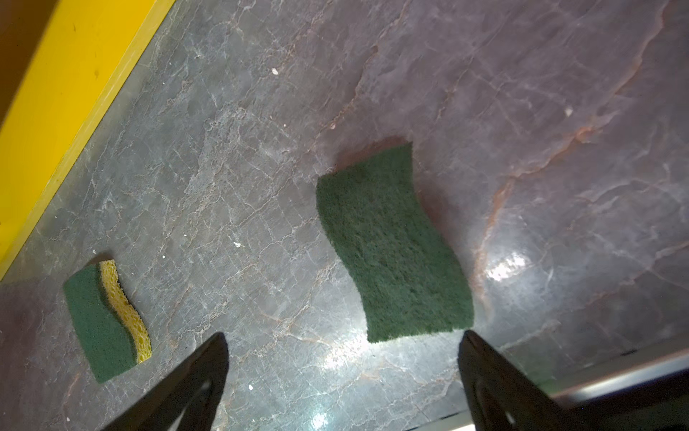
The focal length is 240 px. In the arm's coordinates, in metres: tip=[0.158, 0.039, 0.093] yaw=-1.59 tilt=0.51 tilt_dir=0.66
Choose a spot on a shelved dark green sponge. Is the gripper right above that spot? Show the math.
Shelved dark green sponge: pixel (400, 262)
Going straight down, the gripper lands at: (374, 287)
Gap right in the image ≈ 0.016 m
Gap up in the image ≈ 0.017 m
Image right, in the arm's axes = (cos(yaw), sin(yaw)) = (cos(-1.59), sin(-1.59)) = (-0.019, -1.000)
Image up, in the arm's axes = (-sin(yaw), cos(yaw)) = (1.000, -0.019)
Move = gap right × image right + gap up × image up = 0.016 × (-0.019, -1.000) + 0.017 × (1.000, -0.019) = (0.017, -0.016) m
Target = tip + move = (0.158, 0.039) + (0.017, -0.016) = (0.175, 0.023) m
Length of the move = √(0.017² + (-0.016)²) = 0.023 m
Lined up (within 0.02 m)? 0.023 ≥ 0.02, so no
